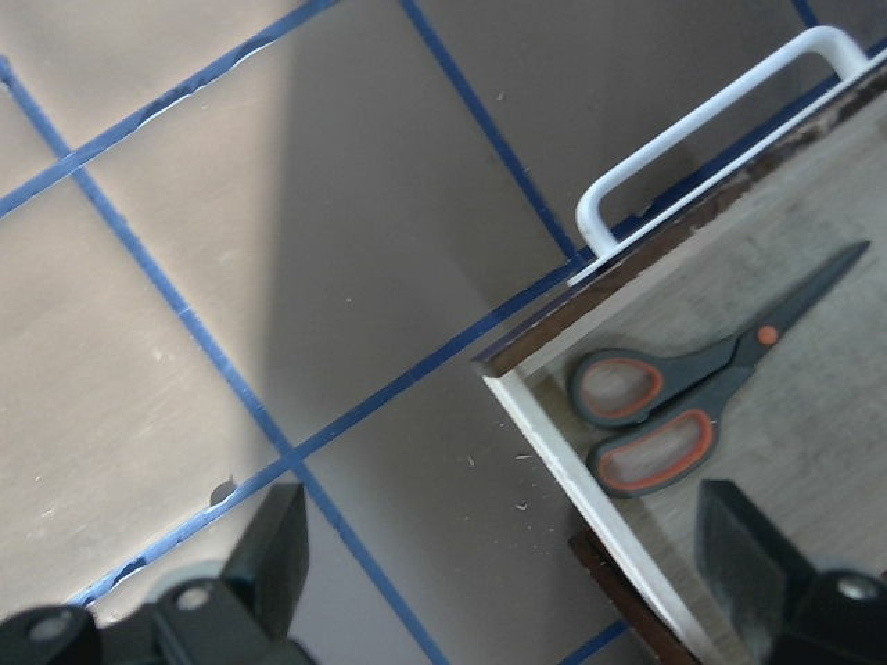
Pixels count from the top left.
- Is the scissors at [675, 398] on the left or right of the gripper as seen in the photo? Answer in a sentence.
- To center on the scissors at [675, 398], the arm must translate right.
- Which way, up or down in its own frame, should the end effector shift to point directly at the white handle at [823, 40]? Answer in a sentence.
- In the gripper frame, the vertical direction toward the white handle at [823, 40] is up.
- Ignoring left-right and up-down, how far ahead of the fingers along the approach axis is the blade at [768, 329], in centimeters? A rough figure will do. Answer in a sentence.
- Ignoring sideways offset, the blade at [768, 329] is ahead of the fingertips along the gripper's axis by 18 cm.
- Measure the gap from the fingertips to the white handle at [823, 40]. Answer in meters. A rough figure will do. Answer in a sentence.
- Right now, the white handle at [823, 40] is 0.29 m from the gripper tips.
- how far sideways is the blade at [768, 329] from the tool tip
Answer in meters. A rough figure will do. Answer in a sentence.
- Relative to the jaws, the side-to-side position of the blade at [768, 329] is 0.15 m to the right.
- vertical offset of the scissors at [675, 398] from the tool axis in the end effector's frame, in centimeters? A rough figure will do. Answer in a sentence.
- The up/down offset of the scissors at [675, 398] from the tool axis, in the gripper's frame, is 3 cm down.
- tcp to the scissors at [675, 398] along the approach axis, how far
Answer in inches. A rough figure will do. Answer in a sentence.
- Depth-wise, along the approach, the scissors at [675, 398] lies in front of the fingers by 7 in.
